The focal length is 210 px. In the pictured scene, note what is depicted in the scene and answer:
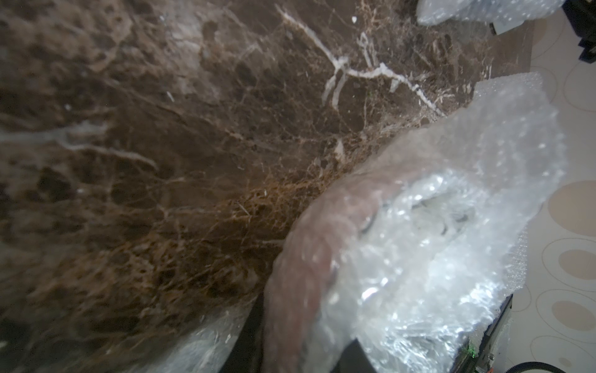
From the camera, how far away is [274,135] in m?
0.11

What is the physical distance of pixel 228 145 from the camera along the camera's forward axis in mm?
95

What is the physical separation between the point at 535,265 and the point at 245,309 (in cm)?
70.3

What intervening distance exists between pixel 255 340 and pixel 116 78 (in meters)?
0.10

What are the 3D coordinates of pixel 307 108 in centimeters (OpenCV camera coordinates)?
(0.7, -4.1, 11.8)

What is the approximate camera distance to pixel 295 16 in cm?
10.8

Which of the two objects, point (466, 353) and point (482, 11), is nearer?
point (482, 11)

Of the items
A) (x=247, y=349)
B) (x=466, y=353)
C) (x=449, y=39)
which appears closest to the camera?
(x=247, y=349)

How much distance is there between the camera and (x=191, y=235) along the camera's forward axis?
9.0 centimetres

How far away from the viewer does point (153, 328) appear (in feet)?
0.28

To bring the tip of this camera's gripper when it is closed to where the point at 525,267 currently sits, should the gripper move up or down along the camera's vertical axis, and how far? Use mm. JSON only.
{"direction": "down", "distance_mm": 130}

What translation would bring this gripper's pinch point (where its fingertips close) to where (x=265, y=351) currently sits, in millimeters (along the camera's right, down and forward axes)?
(-9, 0, -28)

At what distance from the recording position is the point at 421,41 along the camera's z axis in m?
0.18

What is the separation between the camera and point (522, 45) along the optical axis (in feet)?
1.17

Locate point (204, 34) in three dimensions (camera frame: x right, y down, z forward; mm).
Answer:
(-37, -58, 86)

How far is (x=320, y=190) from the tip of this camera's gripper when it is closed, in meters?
0.06

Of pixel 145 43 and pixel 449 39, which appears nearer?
pixel 145 43

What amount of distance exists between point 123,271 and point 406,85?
210mm

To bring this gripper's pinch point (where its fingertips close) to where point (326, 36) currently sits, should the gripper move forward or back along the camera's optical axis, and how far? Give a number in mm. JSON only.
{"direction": "forward", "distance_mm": 26}

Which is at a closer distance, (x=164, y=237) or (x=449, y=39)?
(x=164, y=237)

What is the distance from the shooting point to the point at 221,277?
0.325ft

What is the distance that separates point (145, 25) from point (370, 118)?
0.13m

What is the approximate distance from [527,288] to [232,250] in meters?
0.74

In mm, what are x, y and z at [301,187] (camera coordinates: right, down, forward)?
(4, 1, 121)

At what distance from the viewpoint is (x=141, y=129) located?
7.7cm

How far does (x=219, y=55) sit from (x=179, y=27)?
16mm

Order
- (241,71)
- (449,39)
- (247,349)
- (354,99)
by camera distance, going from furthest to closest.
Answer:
(449,39) > (354,99) > (241,71) > (247,349)
